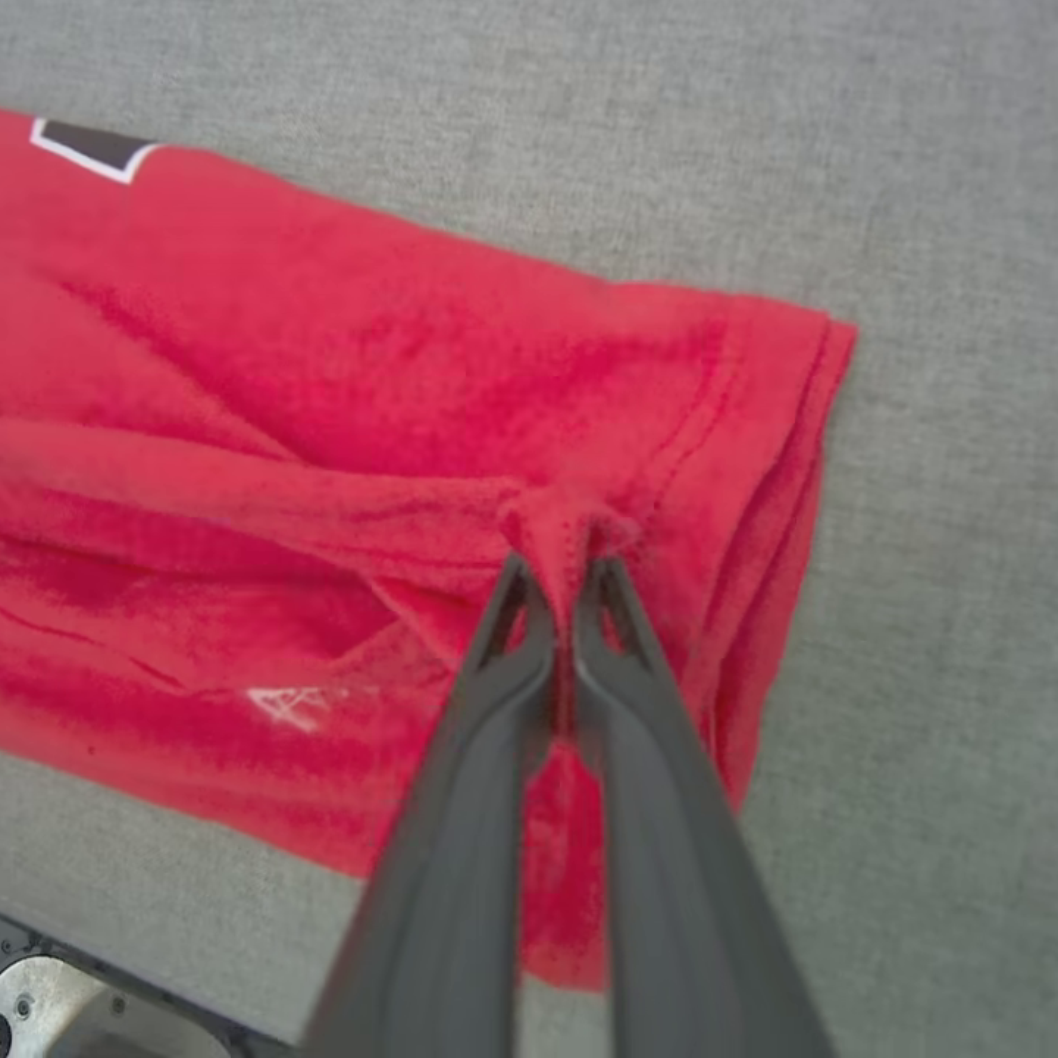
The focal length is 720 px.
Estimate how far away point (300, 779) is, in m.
0.14
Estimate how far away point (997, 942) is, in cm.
12.6
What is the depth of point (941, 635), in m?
0.13
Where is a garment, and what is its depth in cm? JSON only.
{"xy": [112, 428], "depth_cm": 15.2}
